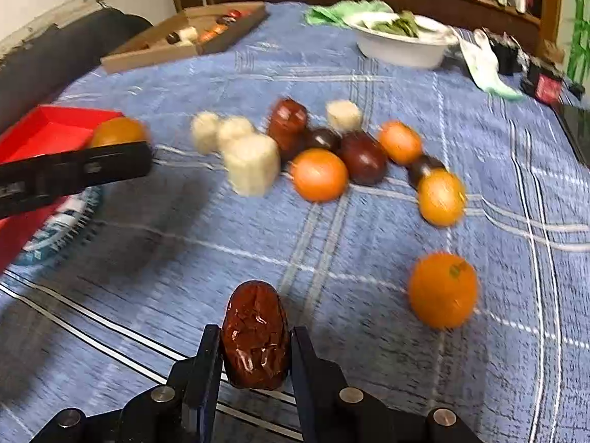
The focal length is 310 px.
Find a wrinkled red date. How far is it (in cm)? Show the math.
Position in the image: (255, 343)
Opposite edges: (220, 335), (289, 335)
Apparent size = 289 − 220 = 69 px
Physical size ≈ 2.4 cm
Distance = focal length × physical size ÷ apparent size = 310 × 2.4 ÷ 69 = 10.8 cm
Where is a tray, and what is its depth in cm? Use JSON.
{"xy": [53, 131], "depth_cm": 36.3}
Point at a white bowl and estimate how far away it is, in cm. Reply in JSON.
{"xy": [402, 46], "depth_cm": 26.2}
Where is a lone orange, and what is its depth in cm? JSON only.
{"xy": [443, 290], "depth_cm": 11.6}
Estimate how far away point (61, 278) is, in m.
0.191
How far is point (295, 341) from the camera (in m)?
0.103
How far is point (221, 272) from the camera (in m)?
0.174
